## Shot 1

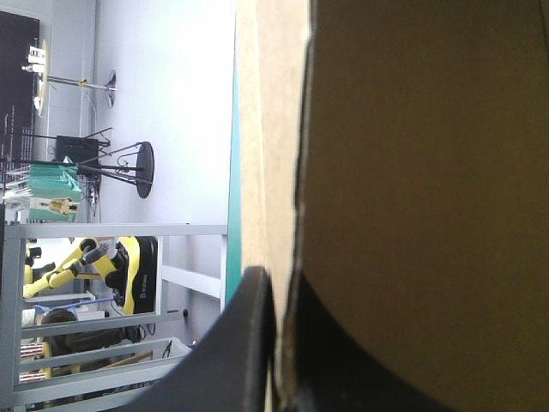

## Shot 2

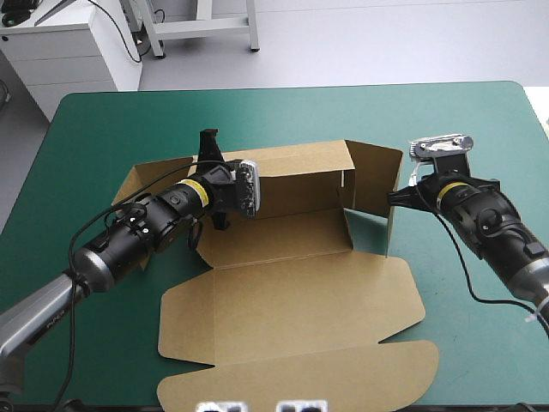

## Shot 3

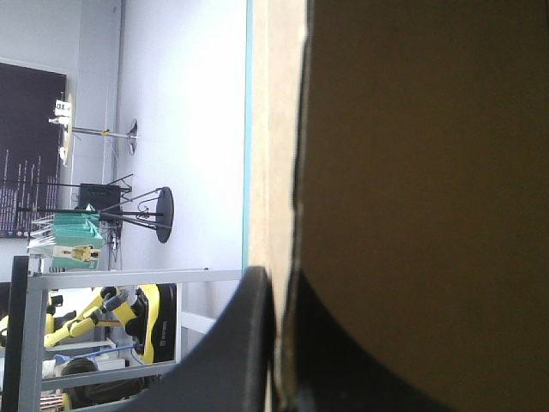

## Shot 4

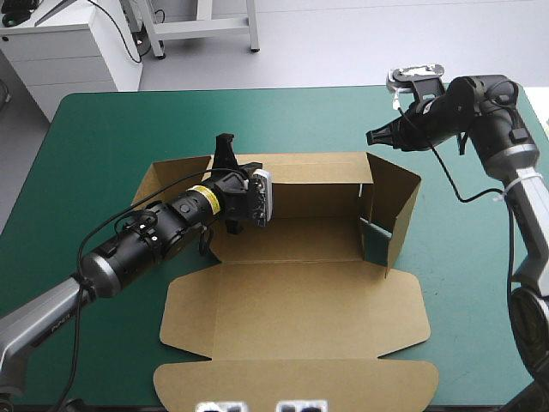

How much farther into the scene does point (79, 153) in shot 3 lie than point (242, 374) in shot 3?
That's about 5.17m.
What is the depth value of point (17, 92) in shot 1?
4.90m or so.
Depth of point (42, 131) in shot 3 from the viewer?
That's 4.99m.
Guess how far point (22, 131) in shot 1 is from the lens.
Roughly 4.90m from the viewpoint.
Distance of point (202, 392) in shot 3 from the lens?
0.06m from the camera.
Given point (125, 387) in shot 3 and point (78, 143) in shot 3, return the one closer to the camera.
It looks like point (125, 387) in shot 3 is nearer.
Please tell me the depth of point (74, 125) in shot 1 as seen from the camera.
Somewhere near 5.30m.
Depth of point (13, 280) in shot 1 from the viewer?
Depth: 1.51m.
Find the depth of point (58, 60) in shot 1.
Approximately 5.23m.
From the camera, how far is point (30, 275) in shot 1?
Around 3.42m.
